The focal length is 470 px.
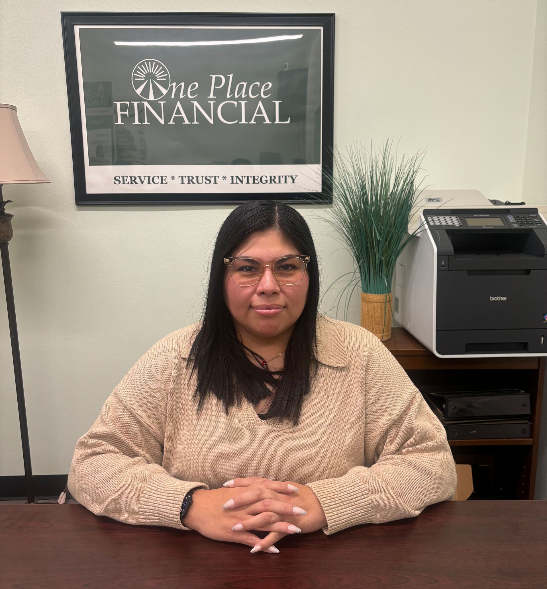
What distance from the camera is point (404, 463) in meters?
1.01

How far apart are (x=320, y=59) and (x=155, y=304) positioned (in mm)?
1348

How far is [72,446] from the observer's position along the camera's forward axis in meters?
2.35

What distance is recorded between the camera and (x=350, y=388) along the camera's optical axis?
1135 mm

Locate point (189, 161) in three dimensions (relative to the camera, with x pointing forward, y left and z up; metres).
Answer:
(2.14, 0.38, 0.61)

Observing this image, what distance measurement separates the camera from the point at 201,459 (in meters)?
1.08

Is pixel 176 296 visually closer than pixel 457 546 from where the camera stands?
No

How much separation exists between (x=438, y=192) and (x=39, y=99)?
179 centimetres

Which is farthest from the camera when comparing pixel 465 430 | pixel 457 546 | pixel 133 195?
pixel 133 195

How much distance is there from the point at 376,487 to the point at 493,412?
1.11m

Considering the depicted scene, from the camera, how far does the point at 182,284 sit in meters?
2.26

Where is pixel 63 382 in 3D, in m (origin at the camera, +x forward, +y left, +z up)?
(2.31, 1.03, -0.43)

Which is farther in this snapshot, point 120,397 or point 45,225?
point 45,225

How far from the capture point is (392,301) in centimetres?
212

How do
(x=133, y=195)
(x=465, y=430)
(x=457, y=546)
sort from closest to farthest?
(x=457, y=546), (x=465, y=430), (x=133, y=195)

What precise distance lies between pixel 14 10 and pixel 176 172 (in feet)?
3.13

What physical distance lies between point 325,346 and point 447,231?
2.77 feet

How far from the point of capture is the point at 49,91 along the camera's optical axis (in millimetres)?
2076

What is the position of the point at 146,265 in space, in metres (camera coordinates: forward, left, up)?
(2.23, 0.60, 0.14)

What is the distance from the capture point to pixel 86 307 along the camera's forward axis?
225cm

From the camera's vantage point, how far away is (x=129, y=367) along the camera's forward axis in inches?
91.3

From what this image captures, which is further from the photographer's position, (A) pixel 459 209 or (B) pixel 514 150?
(B) pixel 514 150

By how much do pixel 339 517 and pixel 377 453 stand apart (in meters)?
0.33
